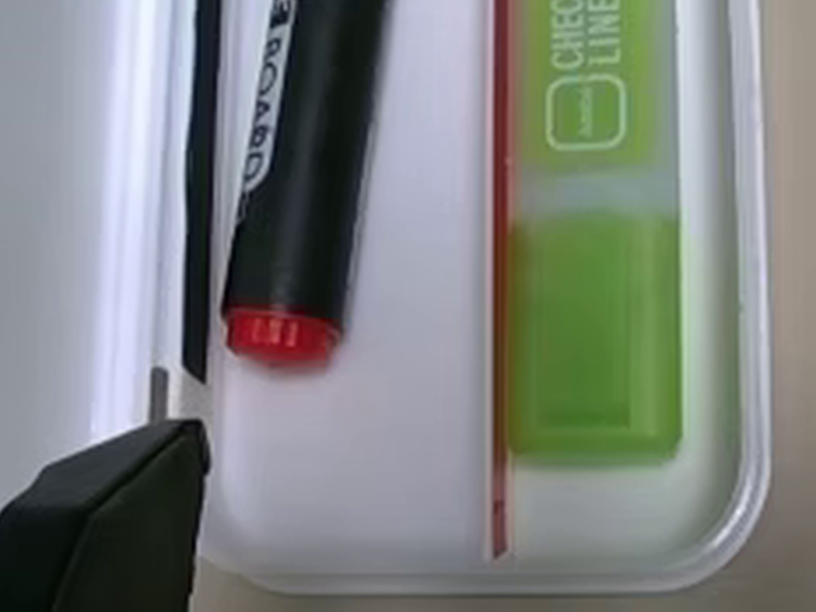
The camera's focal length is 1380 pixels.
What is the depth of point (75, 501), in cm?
10.0
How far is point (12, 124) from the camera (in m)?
0.184
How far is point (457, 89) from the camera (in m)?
0.212
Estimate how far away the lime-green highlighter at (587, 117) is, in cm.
19.7
